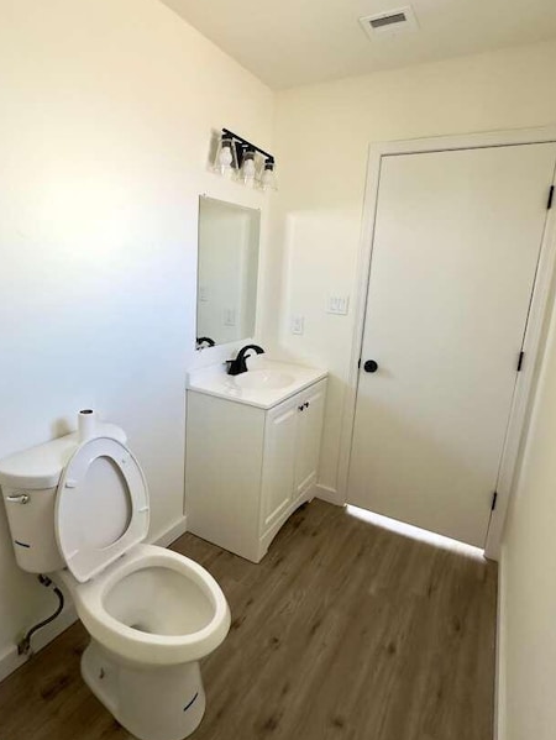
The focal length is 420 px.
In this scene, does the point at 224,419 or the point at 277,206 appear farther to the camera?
the point at 277,206

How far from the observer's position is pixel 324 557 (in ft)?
7.39

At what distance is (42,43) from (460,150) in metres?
1.84

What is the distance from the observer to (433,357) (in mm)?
2302

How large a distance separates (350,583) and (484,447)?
3.16ft

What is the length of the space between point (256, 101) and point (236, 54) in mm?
301

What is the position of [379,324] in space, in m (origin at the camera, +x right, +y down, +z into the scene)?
(0.56, -0.27, 2.39)

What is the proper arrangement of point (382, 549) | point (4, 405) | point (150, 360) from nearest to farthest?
point (4, 405) → point (150, 360) → point (382, 549)

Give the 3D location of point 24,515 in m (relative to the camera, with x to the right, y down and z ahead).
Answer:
(-0.82, 0.46, 1.29)

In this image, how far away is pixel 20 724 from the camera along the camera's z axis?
1326mm

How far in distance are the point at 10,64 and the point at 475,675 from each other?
262 cm

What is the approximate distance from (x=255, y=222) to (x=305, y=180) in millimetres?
379

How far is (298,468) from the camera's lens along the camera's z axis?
8.02 ft

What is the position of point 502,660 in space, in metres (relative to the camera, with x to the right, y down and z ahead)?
(0.82, 1.07, 1.70)

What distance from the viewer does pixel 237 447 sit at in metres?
2.08

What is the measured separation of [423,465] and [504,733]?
3.91 ft

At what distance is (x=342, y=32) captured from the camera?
1.80 meters

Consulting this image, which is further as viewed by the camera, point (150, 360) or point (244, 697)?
point (150, 360)

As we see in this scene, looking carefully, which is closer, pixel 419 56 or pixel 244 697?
pixel 244 697

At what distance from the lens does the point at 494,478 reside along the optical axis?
7.52 ft

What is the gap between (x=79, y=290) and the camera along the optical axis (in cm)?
147

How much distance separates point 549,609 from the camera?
1.11 meters

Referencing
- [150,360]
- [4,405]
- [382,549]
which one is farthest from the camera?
[382,549]
